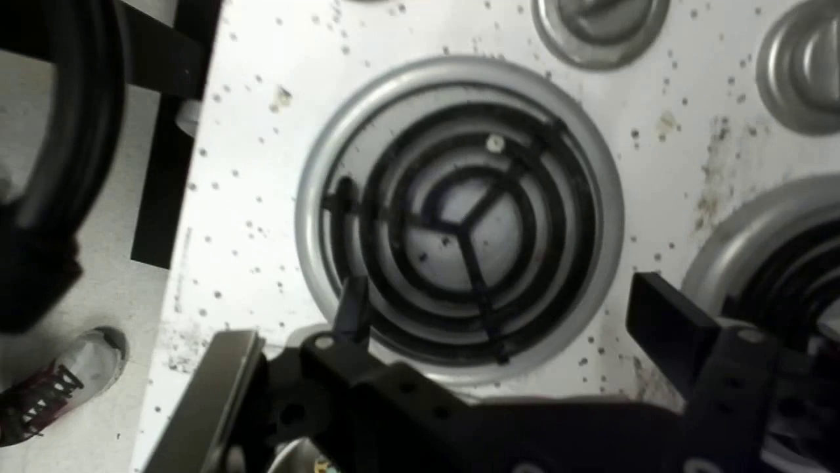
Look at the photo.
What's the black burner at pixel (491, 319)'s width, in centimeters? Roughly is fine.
10 centimeters, roughly.
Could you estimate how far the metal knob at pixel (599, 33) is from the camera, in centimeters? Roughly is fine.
The metal knob at pixel (599, 33) sits about 19 centimeters away.
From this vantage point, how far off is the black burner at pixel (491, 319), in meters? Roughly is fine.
0.20 meters, roughly.
